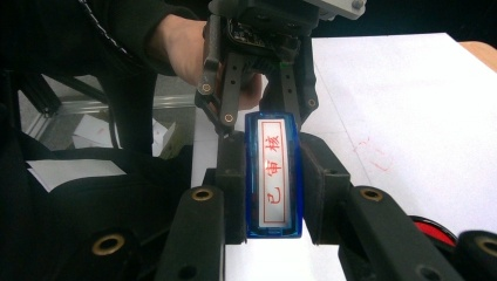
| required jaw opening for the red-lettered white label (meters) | 0.010 |
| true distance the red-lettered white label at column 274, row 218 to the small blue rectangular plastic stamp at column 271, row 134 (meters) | 0.033 |
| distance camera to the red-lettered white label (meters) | 0.091 |
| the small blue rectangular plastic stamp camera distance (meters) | 0.103 |
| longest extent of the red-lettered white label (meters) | 0.042 |
